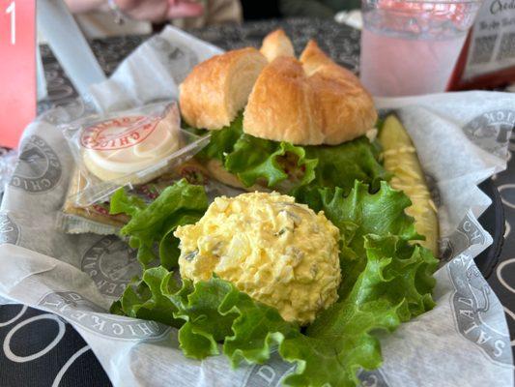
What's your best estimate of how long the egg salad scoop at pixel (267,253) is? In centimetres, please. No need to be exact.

8 cm or so.

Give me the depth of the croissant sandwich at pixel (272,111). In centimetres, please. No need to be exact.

Close to 43 cm.

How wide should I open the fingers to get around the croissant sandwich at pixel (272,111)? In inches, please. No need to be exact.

Just about 5 in.

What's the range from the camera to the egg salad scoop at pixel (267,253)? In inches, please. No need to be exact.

I'd say 14 in.

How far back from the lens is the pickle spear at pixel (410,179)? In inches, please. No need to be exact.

Roughly 18 in from the viewpoint.

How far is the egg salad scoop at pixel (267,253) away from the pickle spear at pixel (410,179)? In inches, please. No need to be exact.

Looks like 5 in.

